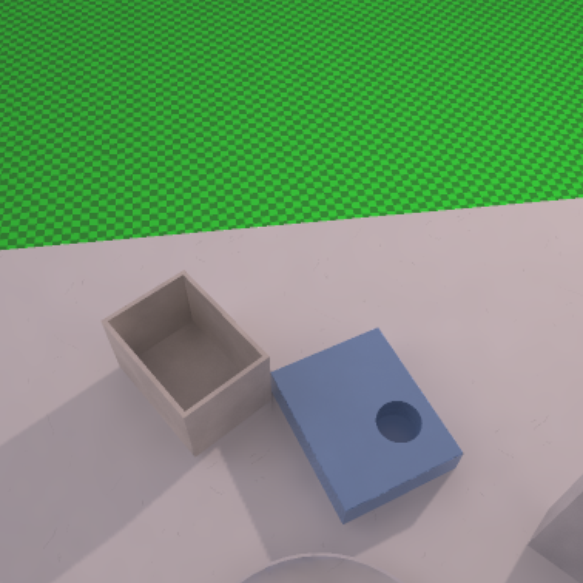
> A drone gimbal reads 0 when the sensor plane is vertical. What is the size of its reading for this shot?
53°
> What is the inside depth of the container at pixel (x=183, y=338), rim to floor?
5.3 centimetres
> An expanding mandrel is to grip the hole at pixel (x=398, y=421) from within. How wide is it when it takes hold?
2.9 centimetres
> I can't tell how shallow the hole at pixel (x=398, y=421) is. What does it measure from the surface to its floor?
2.0 centimetres
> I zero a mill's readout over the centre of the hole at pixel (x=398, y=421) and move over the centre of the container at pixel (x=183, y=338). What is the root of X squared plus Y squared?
14.0 centimetres
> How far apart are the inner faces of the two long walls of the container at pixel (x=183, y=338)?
5.8 centimetres
